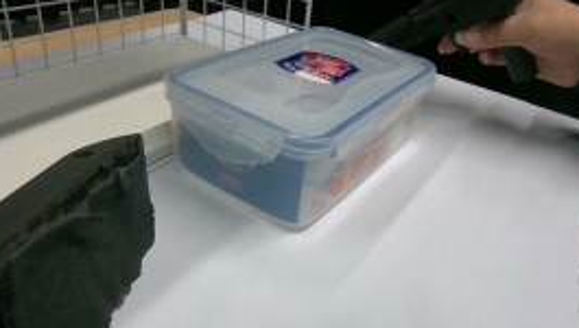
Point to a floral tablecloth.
I'd need a view that shows the floral tablecloth, and this one doesn't.
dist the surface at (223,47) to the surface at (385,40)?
Close to 19.1 cm.
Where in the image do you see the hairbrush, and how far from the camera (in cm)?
No hairbrush in view, so I can't say.
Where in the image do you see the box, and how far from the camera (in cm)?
(302,123), 27.1 cm
